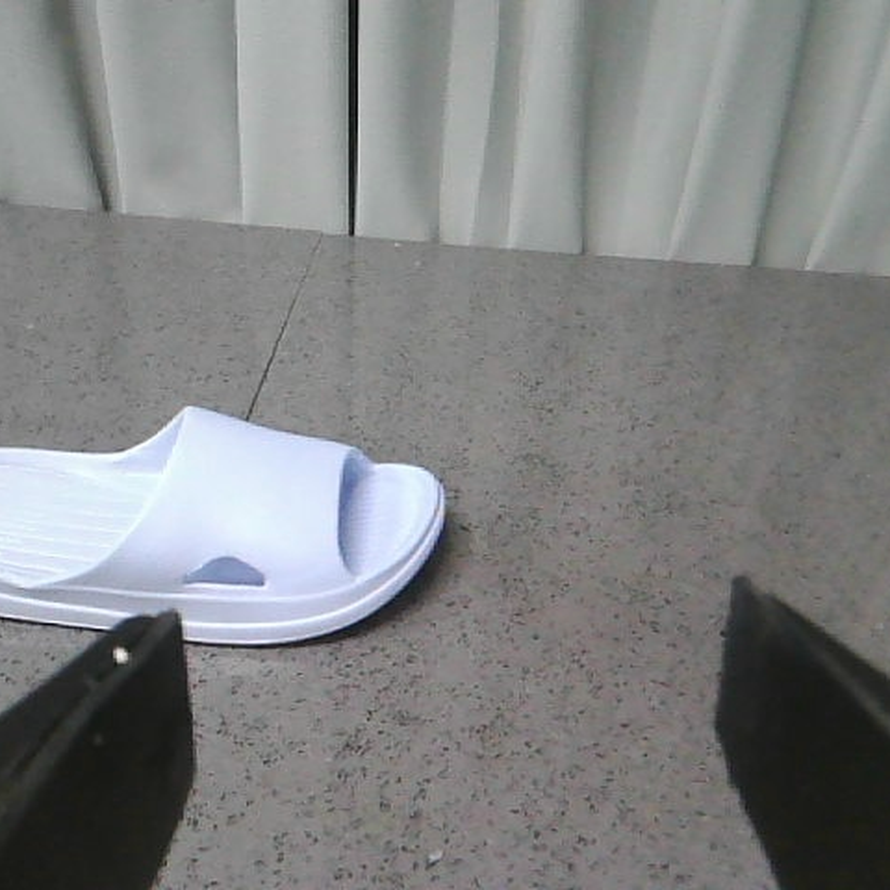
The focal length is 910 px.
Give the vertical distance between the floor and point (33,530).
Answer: 2.4 cm
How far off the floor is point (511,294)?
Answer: 0.0 cm
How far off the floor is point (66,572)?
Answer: 2.4 cm
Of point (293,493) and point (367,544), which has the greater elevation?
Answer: Point (293,493)
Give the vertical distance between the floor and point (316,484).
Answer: 4.3 cm
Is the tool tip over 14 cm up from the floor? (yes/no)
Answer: Yes
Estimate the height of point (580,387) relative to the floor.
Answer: 0.0 cm
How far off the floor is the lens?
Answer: 28.7 cm
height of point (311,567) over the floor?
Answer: 3.0 cm
